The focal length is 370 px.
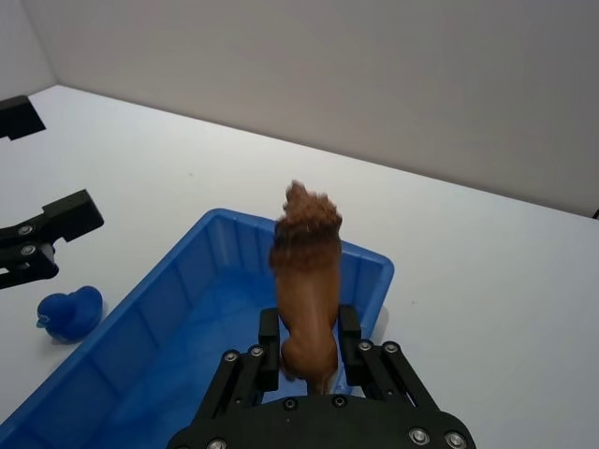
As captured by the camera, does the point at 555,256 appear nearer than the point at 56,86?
Yes

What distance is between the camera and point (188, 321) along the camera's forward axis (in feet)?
1.106

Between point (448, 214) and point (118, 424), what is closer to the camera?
point (118, 424)

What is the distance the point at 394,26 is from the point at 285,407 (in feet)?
1.439

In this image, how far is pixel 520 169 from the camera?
0.454m

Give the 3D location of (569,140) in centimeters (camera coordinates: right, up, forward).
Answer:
(30.5, 9.5, 41.0)

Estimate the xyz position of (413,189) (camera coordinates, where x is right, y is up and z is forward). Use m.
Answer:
(0.153, 0.047, 0.489)

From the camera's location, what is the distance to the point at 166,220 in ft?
1.488

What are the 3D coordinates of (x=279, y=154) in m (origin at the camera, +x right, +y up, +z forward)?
(-0.028, 0.106, 0.557)

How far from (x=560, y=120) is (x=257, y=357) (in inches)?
17.07

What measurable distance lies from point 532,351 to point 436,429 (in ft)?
0.915

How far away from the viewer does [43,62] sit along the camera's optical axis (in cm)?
73.4

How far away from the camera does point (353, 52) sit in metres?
0.463

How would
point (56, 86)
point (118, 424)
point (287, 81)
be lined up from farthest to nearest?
1. point (56, 86)
2. point (287, 81)
3. point (118, 424)

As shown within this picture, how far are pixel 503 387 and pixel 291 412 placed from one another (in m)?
0.263

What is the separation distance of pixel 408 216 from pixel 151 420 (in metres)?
0.340

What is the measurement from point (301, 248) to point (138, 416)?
21.8 cm

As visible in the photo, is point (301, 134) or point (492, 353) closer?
point (492, 353)

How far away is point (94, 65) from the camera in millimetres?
690

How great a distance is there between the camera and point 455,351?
12.57 inches

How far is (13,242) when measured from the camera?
0.469 ft

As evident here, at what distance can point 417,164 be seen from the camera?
1.688ft

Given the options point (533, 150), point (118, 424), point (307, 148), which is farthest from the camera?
point (307, 148)
